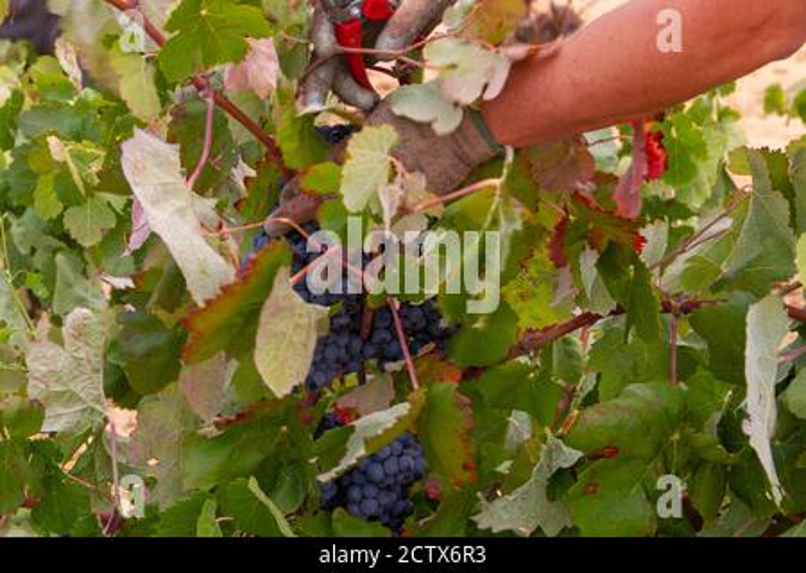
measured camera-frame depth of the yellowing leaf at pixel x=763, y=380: 157.4 cm
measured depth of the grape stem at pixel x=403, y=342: 156.7 cm
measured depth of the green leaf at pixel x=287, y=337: 147.2 cm
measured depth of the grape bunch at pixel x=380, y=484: 154.9 cm
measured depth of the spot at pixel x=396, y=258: 152.4 cm
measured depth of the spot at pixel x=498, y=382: 174.4 cm
